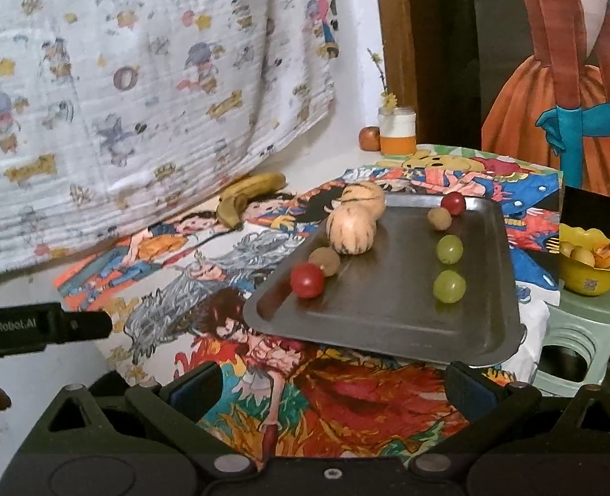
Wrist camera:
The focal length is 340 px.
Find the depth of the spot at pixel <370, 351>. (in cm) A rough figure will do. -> It's about 21 cm away.
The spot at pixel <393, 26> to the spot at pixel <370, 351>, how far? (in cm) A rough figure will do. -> They're about 76 cm apart.
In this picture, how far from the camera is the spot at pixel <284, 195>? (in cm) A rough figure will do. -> I'd say 56 cm.
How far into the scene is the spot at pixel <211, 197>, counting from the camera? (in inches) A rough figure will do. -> About 22 in from the camera.
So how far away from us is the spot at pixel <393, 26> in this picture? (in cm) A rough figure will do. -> Roughly 67 cm.
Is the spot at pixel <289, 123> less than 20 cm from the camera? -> no
